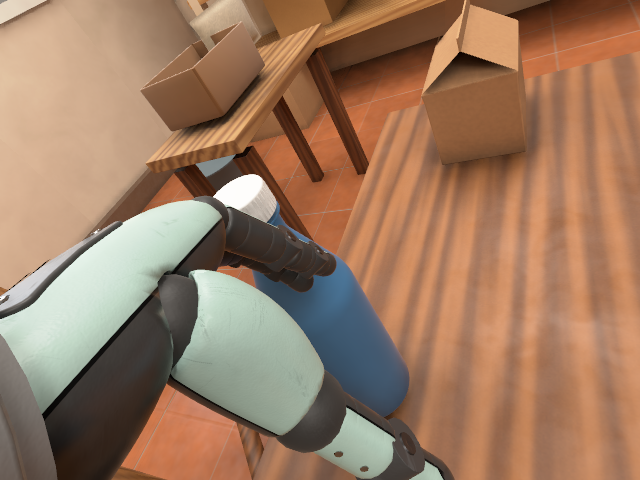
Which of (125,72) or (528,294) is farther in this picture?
(125,72)

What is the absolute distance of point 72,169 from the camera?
2286mm

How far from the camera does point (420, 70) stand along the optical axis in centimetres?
225.4

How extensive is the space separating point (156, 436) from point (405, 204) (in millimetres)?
1182

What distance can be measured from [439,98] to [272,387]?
437mm

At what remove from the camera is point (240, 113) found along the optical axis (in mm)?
1101

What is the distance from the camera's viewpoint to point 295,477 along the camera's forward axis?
317mm

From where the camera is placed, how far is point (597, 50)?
65.45 inches

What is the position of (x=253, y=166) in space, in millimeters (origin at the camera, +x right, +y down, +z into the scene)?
(-182, -201, 1085)

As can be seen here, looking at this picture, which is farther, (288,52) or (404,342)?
(288,52)

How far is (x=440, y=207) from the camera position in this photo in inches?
18.08

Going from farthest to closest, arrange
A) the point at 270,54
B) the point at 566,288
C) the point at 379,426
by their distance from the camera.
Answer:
the point at 270,54, the point at 566,288, the point at 379,426

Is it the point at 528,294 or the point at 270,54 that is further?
the point at 270,54

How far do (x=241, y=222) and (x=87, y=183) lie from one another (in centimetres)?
262.7

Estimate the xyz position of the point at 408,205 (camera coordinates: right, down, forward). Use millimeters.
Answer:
(108, -42, 486)

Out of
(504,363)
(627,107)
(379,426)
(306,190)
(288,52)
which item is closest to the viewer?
(379,426)

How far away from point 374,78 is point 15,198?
2096mm

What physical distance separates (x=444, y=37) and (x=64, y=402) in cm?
56.7

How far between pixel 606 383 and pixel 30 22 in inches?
113.19

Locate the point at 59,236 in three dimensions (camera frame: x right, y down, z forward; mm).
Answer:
(-1445, -19, 2201)

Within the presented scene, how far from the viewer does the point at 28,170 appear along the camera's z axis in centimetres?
209.3

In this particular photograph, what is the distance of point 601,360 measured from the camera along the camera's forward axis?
28.2cm

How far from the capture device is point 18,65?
208.6 cm
